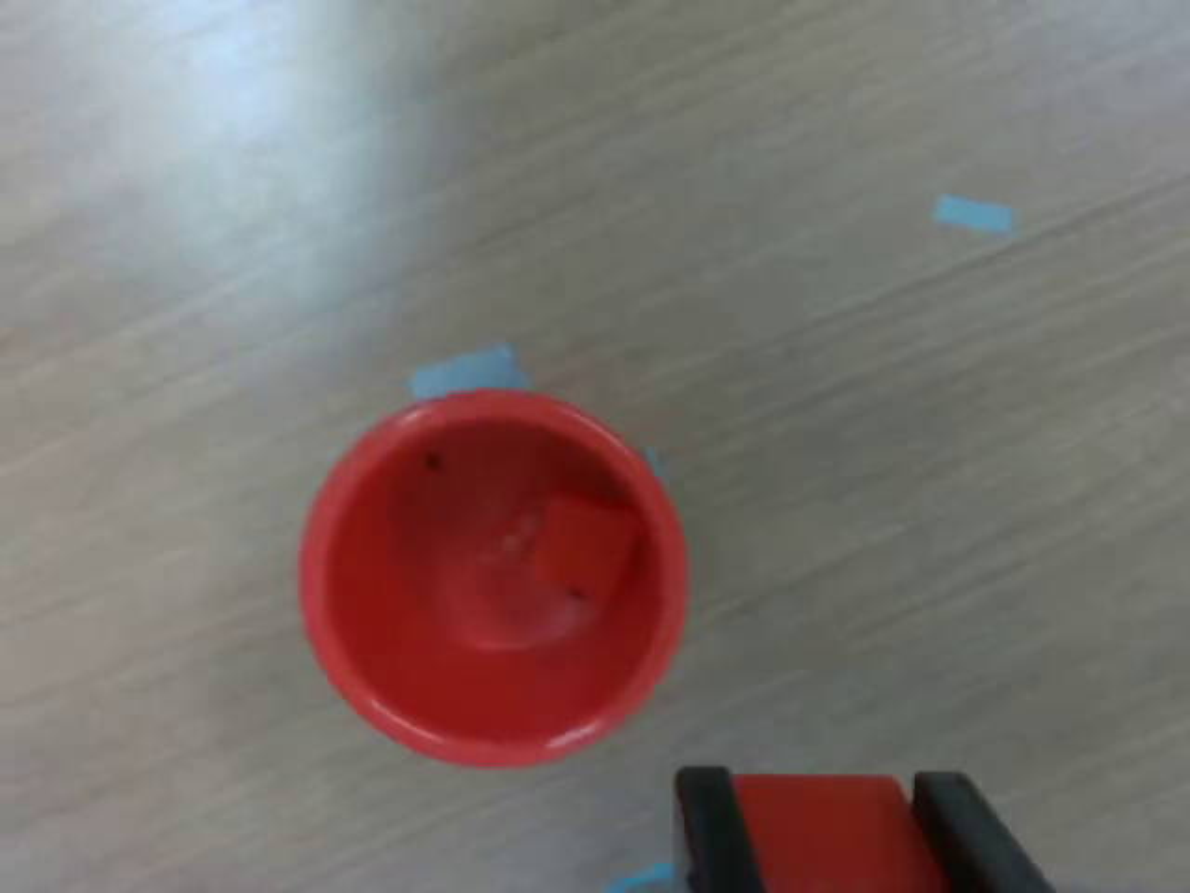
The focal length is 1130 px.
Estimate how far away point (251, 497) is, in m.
0.348
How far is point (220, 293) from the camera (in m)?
0.338
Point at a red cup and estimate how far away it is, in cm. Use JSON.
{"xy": [493, 549], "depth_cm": 34.7}
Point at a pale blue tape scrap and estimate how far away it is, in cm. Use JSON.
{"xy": [960, 213], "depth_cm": 34.2}
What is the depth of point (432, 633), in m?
0.340
